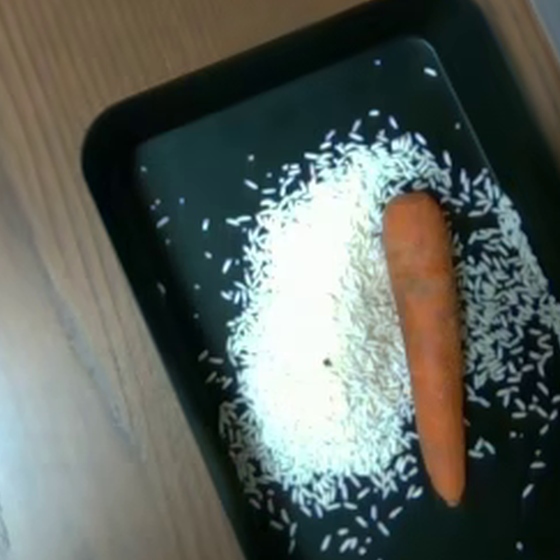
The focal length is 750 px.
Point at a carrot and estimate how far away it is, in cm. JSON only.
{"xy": [418, 238], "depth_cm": 32.6}
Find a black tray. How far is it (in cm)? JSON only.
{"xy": [229, 123], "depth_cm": 35.4}
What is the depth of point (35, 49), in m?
0.357
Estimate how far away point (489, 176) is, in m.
0.357
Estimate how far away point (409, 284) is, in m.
0.327
